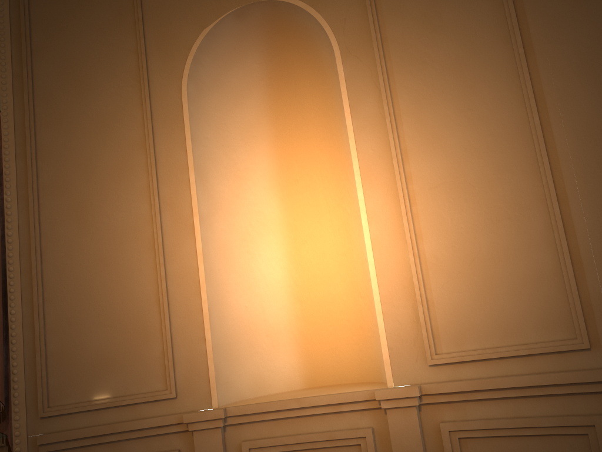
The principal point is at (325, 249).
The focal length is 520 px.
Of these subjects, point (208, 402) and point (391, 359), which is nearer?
point (391, 359)

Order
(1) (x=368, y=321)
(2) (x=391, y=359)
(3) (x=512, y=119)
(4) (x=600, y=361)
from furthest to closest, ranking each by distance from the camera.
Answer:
(1) (x=368, y=321), (2) (x=391, y=359), (3) (x=512, y=119), (4) (x=600, y=361)

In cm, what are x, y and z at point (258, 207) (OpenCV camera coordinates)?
(-42, -27, 328)

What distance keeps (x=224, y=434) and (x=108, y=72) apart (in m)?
2.18

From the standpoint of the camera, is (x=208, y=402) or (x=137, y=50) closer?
(x=208, y=402)

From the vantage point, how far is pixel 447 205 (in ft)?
8.26

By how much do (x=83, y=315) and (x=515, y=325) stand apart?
2211mm

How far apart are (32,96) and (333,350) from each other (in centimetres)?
228

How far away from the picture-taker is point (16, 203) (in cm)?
288

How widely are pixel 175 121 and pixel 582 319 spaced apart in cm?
235

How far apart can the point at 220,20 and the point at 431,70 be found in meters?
1.33

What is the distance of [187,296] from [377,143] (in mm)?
1307

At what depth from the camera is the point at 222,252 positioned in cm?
307

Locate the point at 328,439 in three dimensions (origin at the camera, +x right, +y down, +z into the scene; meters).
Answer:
(0.02, 0.94, 2.58)

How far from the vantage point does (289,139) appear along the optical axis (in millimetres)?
3372

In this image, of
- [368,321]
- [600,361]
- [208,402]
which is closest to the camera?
[600,361]

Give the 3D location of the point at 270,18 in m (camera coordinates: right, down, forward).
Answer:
(-0.33, -1.41, 3.17)

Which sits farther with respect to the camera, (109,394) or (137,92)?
(137,92)

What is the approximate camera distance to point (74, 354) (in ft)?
9.11

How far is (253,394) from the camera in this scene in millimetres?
3006

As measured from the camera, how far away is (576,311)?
217 centimetres

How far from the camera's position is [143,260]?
2.89 m

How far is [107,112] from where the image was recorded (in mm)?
3033
